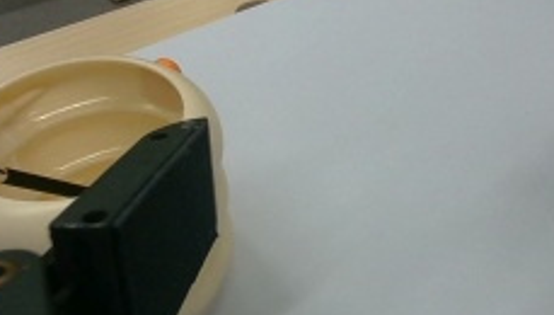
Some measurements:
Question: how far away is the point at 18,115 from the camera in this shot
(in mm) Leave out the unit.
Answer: 239

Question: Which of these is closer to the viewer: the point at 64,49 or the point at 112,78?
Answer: point at 112,78

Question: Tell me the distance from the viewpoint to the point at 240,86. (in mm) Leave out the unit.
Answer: 384

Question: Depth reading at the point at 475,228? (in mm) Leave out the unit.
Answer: 293

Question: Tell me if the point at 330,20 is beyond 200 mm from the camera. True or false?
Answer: true

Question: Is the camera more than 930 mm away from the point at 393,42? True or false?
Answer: false

